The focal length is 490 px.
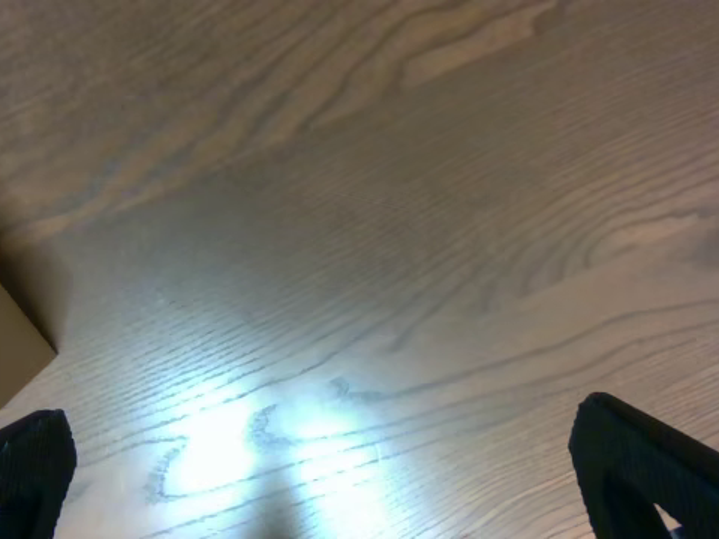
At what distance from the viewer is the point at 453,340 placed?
1.283 ft

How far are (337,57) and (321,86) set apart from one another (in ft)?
0.071

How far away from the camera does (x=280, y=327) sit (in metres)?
0.363

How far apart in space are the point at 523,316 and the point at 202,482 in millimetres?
287

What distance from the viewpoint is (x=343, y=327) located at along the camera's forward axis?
0.372 meters

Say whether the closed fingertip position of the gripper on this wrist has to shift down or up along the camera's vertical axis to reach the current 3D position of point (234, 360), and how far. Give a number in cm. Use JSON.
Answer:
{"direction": "down", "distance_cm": 3.4}

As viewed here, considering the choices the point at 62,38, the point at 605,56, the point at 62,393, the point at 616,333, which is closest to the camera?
the point at 62,38

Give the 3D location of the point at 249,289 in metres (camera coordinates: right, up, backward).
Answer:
(-0.081, -0.015, -0.352)

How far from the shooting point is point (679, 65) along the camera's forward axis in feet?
1.238

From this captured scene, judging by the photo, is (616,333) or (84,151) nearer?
(84,151)

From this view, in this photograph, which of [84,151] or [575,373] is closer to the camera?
[84,151]

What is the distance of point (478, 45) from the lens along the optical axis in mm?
347

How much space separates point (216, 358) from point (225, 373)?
0.046 feet

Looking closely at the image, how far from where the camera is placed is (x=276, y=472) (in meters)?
0.388

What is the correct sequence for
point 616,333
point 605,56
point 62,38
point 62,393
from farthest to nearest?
point 616,333, point 605,56, point 62,393, point 62,38

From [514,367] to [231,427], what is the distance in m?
0.231

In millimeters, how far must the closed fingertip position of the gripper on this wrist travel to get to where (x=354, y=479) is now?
338

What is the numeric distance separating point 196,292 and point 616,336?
0.336 meters

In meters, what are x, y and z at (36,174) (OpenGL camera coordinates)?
(-0.220, 0.065, -0.308)

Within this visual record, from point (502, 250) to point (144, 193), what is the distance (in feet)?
0.874

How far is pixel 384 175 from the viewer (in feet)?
1.159

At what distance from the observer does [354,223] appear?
35.6cm

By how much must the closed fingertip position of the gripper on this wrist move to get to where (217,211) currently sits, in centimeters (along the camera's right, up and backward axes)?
(-9.0, 7.5, -24.2)

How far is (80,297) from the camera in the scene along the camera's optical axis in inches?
13.01

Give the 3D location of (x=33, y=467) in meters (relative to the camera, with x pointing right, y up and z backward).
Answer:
(-0.048, -0.029, -0.066)

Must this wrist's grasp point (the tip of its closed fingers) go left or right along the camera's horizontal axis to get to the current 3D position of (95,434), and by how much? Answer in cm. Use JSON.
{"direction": "left", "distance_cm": 3.9}
